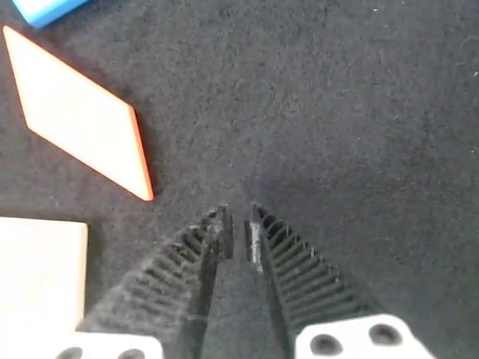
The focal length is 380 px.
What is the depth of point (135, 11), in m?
0.140
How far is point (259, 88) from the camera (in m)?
0.146
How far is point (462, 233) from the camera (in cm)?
15.7
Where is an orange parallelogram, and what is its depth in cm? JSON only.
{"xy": [70, 111], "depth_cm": 13.4}
